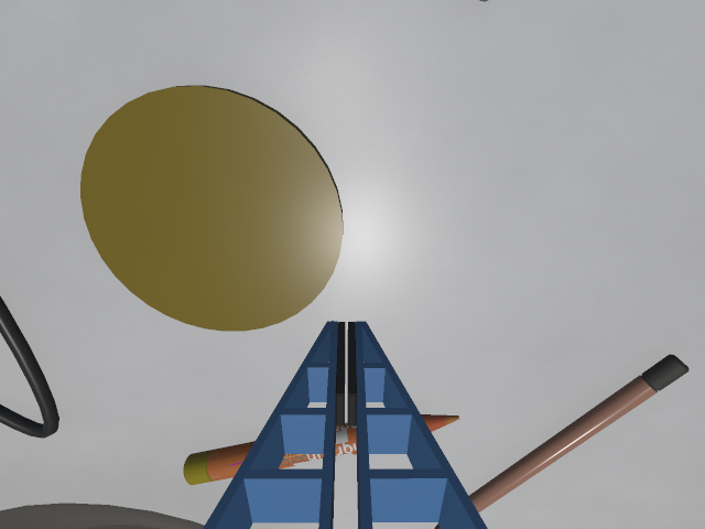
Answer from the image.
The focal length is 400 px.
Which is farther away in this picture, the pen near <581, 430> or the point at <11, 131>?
the pen near <581, 430>
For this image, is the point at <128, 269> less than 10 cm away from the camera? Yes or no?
no
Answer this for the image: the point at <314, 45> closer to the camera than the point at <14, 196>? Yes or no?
yes
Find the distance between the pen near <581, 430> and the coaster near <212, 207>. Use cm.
18 cm
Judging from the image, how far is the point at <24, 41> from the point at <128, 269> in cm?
7 cm
